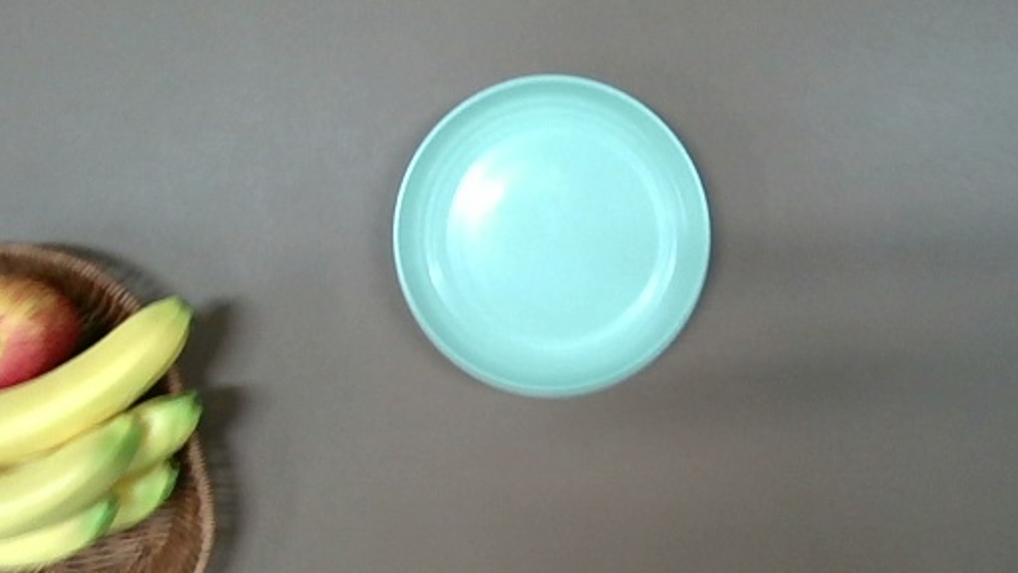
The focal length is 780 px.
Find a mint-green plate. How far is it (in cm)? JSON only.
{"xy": [551, 218], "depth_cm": 50.5}
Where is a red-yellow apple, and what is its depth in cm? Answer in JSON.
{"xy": [2, 330], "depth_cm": 45.5}
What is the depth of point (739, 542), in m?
0.552
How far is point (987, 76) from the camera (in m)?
0.490
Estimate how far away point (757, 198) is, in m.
0.506
